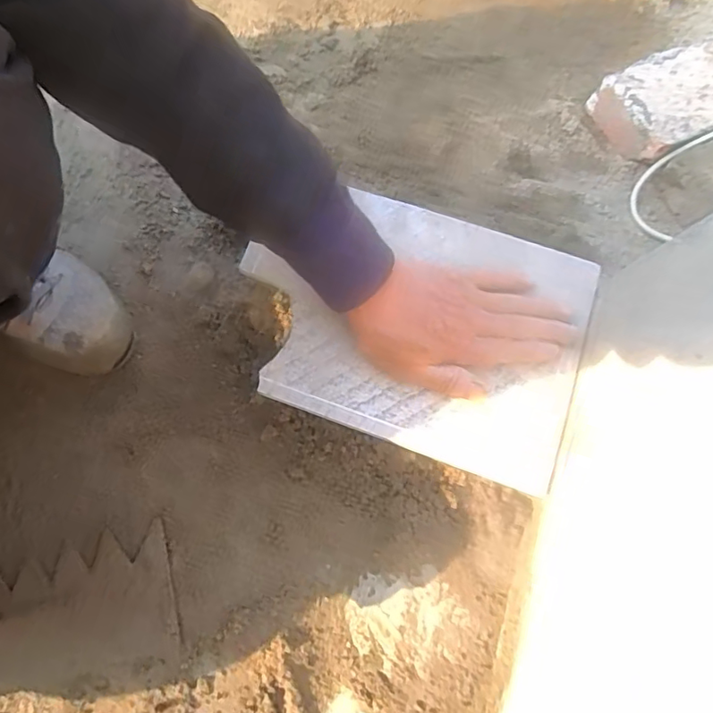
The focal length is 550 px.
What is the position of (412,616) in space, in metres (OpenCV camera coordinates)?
(0.043, 0.213, 0.479)

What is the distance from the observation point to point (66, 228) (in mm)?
562

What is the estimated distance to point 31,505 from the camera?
0.489m

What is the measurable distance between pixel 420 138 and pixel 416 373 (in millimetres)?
347

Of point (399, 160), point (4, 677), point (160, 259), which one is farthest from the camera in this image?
point (399, 160)

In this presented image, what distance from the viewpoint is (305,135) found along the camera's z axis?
0.384 m

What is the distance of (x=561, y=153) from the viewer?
0.681 m

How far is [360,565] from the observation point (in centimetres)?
49.4

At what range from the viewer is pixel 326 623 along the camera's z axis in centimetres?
48.5

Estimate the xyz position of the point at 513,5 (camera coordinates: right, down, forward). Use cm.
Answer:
(20.7, -47.6, 75.1)

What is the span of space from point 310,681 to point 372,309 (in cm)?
31.4

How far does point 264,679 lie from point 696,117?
2.361 ft

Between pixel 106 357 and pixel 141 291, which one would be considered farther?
pixel 141 291

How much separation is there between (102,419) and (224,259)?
0.652 feet

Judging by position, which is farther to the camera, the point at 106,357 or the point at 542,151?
the point at 542,151

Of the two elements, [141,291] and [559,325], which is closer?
[559,325]

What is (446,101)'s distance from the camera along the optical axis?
0.687 meters

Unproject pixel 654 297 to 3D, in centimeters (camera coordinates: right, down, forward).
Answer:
(20.5, -4.3, 41.5)

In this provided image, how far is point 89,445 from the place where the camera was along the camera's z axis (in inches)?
19.81

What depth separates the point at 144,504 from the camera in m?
0.490

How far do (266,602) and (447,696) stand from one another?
0.518 ft

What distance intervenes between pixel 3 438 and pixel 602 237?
0.666m

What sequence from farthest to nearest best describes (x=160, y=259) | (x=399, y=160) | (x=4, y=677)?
(x=399, y=160) > (x=160, y=259) > (x=4, y=677)
